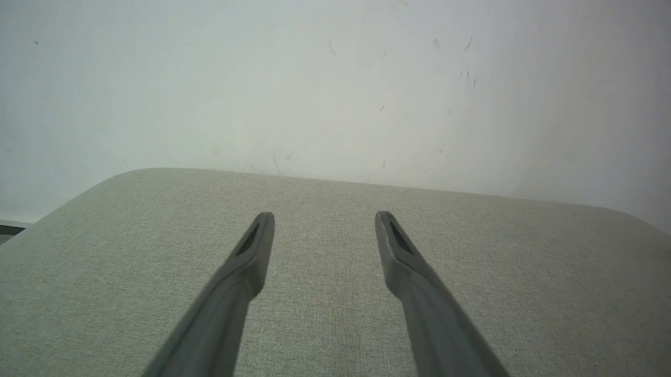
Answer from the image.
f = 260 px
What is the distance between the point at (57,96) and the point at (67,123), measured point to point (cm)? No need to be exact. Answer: I get 7 cm.
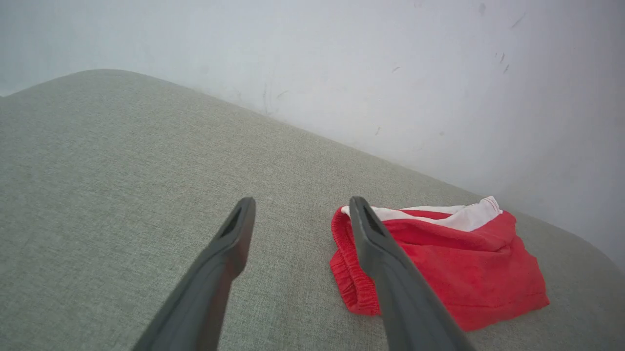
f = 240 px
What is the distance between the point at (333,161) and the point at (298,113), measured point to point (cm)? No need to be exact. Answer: I get 25 cm.
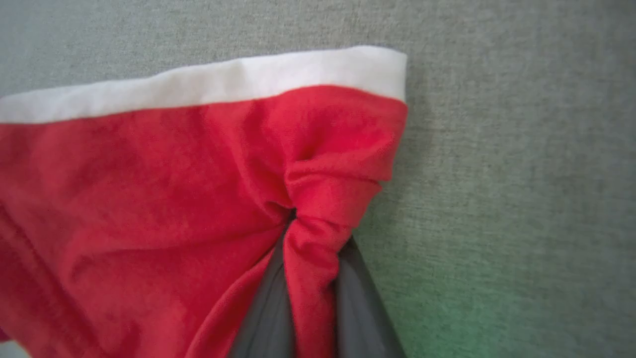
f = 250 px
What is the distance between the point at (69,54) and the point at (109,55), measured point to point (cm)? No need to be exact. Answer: I get 6 cm.
